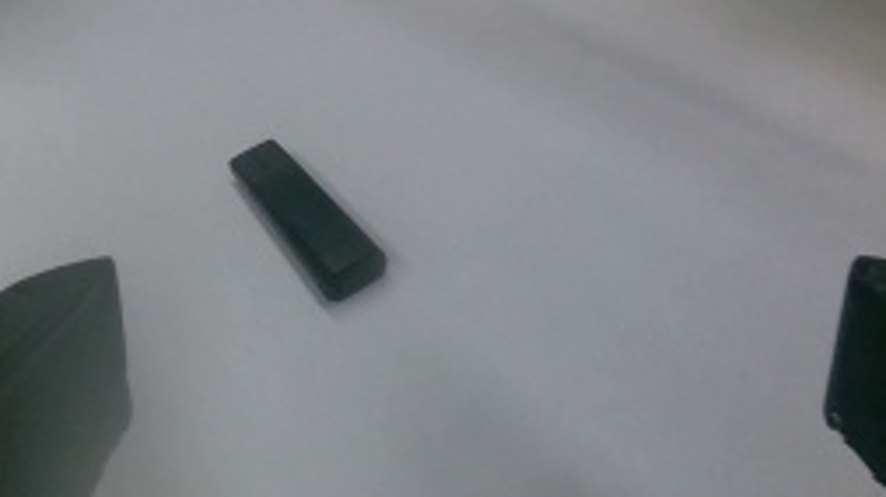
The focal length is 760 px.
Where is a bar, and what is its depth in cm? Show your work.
Pixel: (306, 215)
Opposite edges: (278, 239), (331, 199)
Apparent size = sqrt((331 - 278)**2 + (239 - 199)**2) = 66 px
Actual size ~ 1.8 cm
Distance from the camera = focal length * actual size / apparent size = 760 * 1.8 / 66 = 20.7 cm
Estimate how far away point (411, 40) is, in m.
0.264
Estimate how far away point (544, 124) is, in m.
0.226
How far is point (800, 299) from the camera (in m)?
0.174
